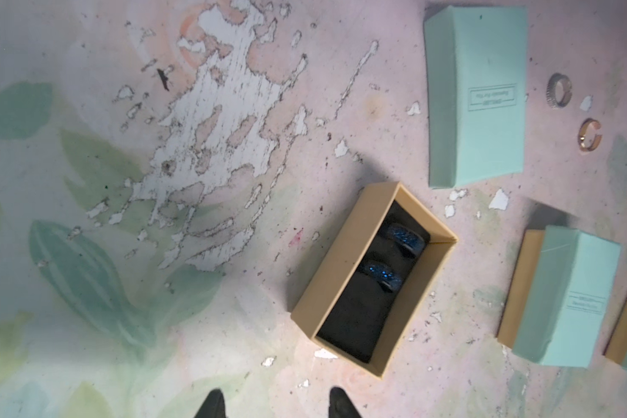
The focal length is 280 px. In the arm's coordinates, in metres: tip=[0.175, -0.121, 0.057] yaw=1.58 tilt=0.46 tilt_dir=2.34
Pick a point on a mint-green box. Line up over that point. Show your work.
Mint-green box: pixel (571, 284)
Going straight down, the gripper lands at: (244, 328)
Offset right in the picture ~ 0.188 m
Offset up in the picture ~ 0.010 m
Picture right, in the arm's axes = (cos(yaw), sin(yaw)) = (cos(1.58), sin(1.58)) = (-0.009, 1.000)
Picture up, in the arm's axes = (-sin(yaw), cos(yaw)) = (-1.000, -0.009)
Move = offset right * picture right + offset up * picture up = 0.188 * (-0.009, 1.000) + 0.010 * (-1.000, -0.009) = (-0.012, 0.188) m
Target = tip + move = (0.175, -0.121) + (-0.012, 0.188) = (0.163, 0.067) m
Length of the move = sqrt((-0.012)**2 + 0.188**2) = 0.188 m
Lined up before moving (within 0.02 m)? 0.188 >= 0.02, so no
